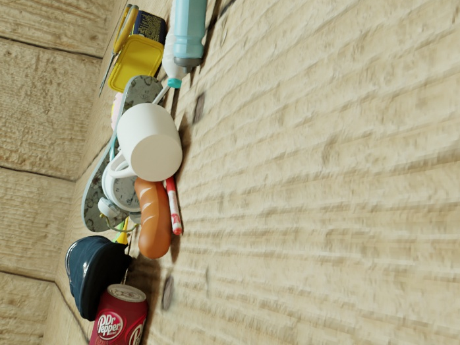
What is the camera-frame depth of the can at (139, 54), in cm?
117.0
